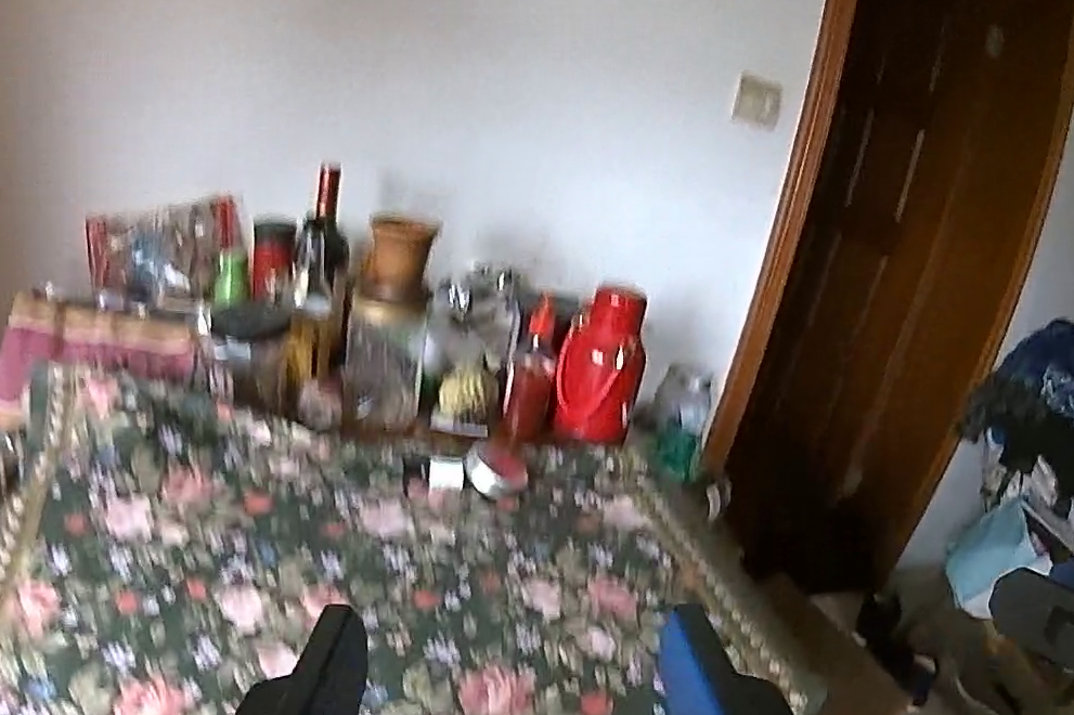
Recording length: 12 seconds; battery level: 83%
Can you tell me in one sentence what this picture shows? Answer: A gripper points towards a table with a dark floral cloth, with bottles, jars and a red flask crowded along the far side against a white wall, and a dark brown door to the right.
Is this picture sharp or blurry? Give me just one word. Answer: Blurry
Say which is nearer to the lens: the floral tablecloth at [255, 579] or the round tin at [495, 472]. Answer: floral tablecloth
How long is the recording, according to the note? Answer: 12 seconds
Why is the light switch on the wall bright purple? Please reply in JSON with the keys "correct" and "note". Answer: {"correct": false, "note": "The light switch is not purple; it is a pale cream or beige colour."}
